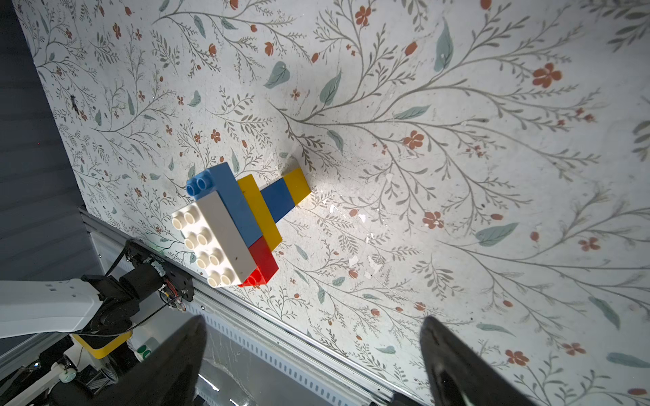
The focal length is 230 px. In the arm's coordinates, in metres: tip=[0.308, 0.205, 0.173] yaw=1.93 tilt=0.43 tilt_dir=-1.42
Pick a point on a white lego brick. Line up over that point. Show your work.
White lego brick: at (204, 222)
Spot straight below the gripper: (383, 194)
Gap right in the picture ≈ -0.097 m
Gap up in the picture ≈ 0.011 m (measured in the arm's xy plane; from this camera angle, the point appears below the landing spot)
Picture right, in the arm's axes = (cos(yaw), sin(yaw)) = (cos(1.93), sin(1.93)) = (-0.352, 0.936)
Picture up, in the arm's axes = (-sin(yaw), cos(yaw)) = (-0.936, -0.352)
Move = gap right · picture right + gap up · picture up = -0.097 · (-0.352, 0.936) + 0.011 · (-0.936, -0.352) = (0.024, -0.095) m
New position = tip + move = (0.308, 0.205) + (0.024, -0.095) = (0.332, 0.110) m
Length of the move = √(0.024² + (-0.095)²) = 0.098 m
Lined up before moving (within 0.02 m)? 0.098 ≥ 0.02, so no
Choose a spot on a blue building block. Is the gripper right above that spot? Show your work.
Blue building block: at (276, 195)
Spot straight below the gripper: (383, 194)
Gap right in the picture ≈ -0.092 m
Gap up in the picture ≈ 0.003 m
Picture right, in the arm's axes = (cos(yaw), sin(yaw)) = (cos(1.93), sin(1.93)) = (-0.352, 0.936)
Picture up, in the arm's axes = (-sin(yaw), cos(yaw)) = (-0.936, -0.352)
Move = gap right · picture right + gap up · picture up = -0.092 · (-0.352, 0.936) + 0.003 · (-0.936, -0.352) = (0.030, -0.087) m
New position = tip + move = (0.308, 0.205) + (0.030, -0.087) = (0.338, 0.118) m
Length of the move = √(0.030² + (-0.087)²) = 0.092 m
Lined up (within 0.02 m)? 0.092 ≥ 0.02, so no
